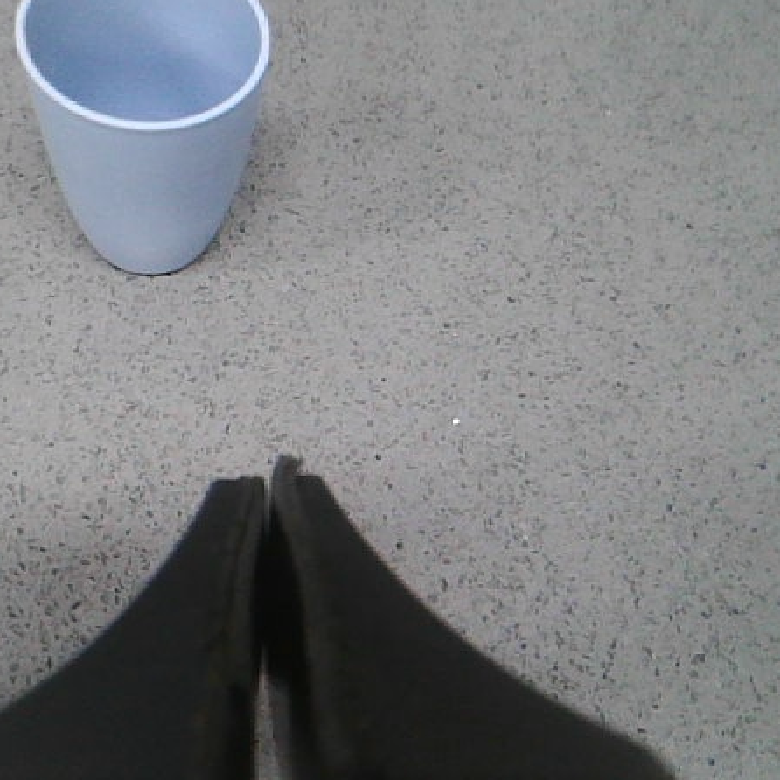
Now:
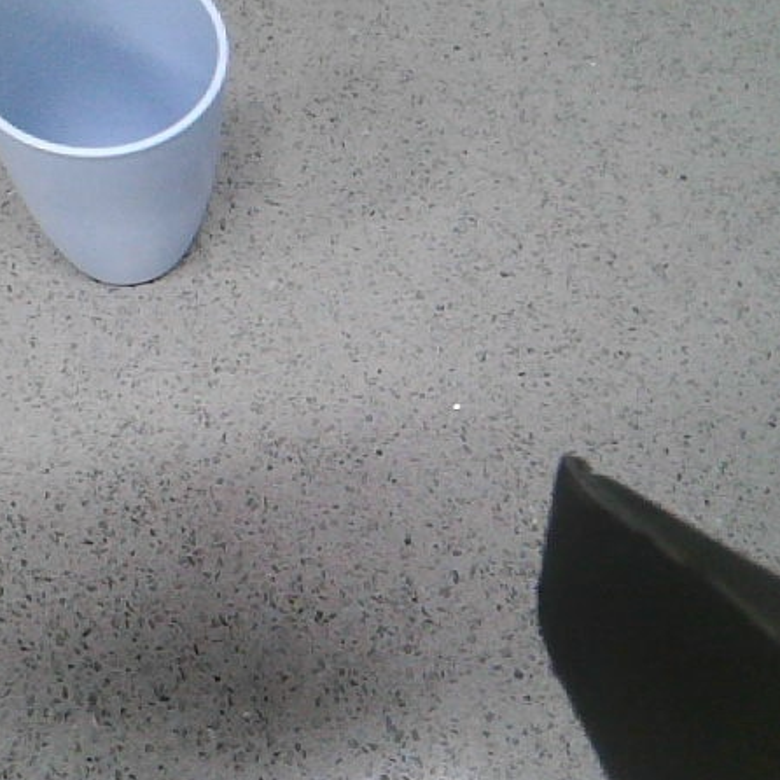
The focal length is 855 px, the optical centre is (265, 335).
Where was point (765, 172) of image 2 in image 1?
[767, 228]
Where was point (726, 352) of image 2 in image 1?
[721, 393]
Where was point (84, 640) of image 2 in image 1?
[72, 611]
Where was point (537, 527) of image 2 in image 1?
[527, 543]
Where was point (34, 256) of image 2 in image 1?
[58, 239]
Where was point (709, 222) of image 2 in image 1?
[711, 270]
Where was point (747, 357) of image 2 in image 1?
[741, 400]
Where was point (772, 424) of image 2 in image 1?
[761, 466]
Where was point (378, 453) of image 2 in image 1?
[376, 458]
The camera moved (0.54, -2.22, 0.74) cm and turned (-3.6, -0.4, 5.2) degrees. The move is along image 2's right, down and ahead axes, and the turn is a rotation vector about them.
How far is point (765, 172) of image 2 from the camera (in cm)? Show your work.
In image 1: (767, 228)
Lens distortion: small
With the camera's turn undone = (767, 228) rotated by (3.6, 0.4, -5.2) degrees = (767, 126)
Parallax in y = 126 - 172 = -46 px
Pixels from centre = 126 - 335 = -209 px
Depth = (focal length * move down - pixels from centre * move ahead) / parallax = (855 * (-2.22) - (-209) * 0.74) / (-46) = (-1898.1 - (-154.66)) / (-46) = -1743.44 / (-46) = 37.9 cm
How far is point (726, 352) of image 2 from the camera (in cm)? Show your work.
In image 1: (721, 393)
Lens distortion: small
With the camera's turn undone = (721, 393) rotated by (3.6, 0.4, -5.2) degrees = (729, 297)
Parallax in y = 297 - 352 = -55 px
Pixels from centre = 297 - 335 = -38 px
Depth = (focal length * move down - pixels from centre * move ahead) / parallax = (855 * (-2.22) - (-38) * 0.74) / (-55) = (-1898.1 - (-28.12)) / (-55) = -1869.98 / (-55) = 34.0 cm
